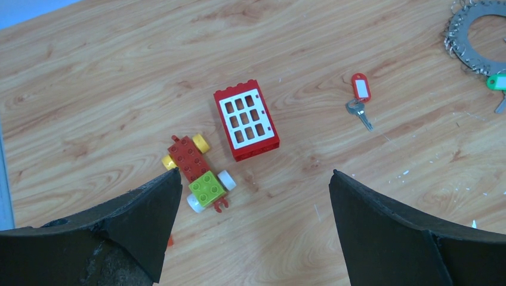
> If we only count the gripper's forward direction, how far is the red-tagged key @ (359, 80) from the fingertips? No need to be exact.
approximately 9in
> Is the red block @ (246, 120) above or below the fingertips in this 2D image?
above
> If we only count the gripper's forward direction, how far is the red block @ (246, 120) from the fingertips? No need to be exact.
approximately 6in
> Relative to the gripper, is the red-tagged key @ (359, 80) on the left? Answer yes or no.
no
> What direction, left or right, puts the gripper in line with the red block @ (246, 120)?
left
